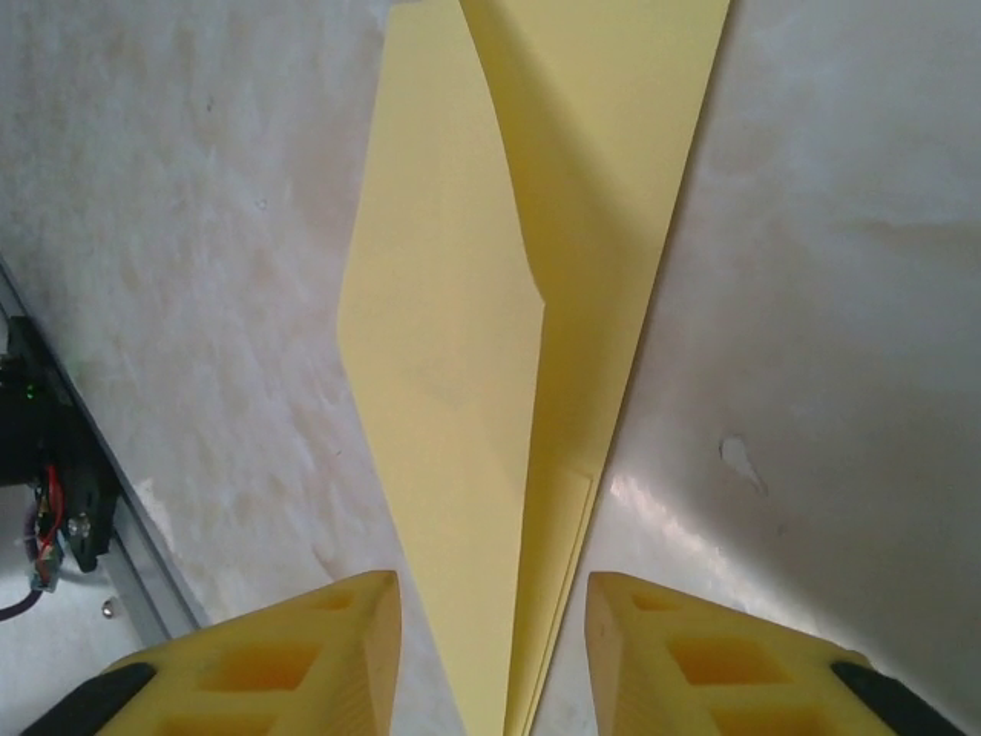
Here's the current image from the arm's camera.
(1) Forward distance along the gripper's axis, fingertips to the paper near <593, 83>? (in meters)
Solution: About 0.070 m.
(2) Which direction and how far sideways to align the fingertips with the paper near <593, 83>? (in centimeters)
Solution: Right by 2.1 cm.
